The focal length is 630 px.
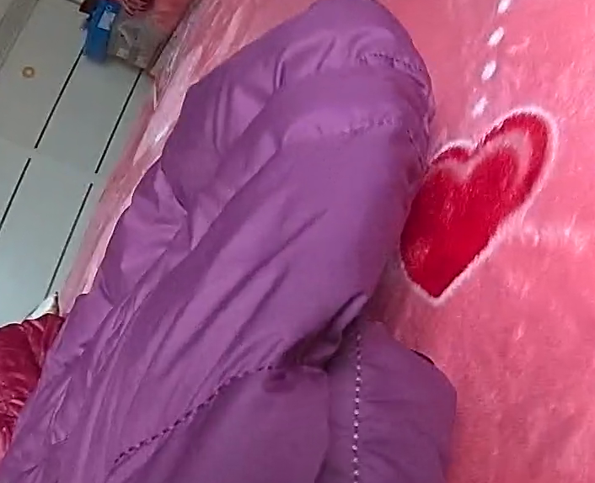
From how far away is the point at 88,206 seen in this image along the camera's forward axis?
2473 mm

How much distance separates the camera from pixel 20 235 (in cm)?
232.4

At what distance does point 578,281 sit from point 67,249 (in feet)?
8.07

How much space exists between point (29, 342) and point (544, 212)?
524mm

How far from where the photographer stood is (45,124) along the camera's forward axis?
2454 millimetres

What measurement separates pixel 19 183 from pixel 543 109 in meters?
2.49

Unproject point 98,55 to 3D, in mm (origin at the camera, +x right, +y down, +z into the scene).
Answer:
(-807, -810, 2489)

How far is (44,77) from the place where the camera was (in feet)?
8.17

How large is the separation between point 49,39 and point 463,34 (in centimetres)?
268.6

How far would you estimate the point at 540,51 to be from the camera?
0.620 ft

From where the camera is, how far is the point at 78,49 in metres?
2.58

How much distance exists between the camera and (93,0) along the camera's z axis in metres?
2.39

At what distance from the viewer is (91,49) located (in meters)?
2.40

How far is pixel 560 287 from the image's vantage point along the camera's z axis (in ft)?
0.48

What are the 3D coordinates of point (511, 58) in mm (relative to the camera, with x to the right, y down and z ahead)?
(74, -65, 203)

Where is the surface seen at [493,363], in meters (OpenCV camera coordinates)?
(0.051, 0.030, 0.154)
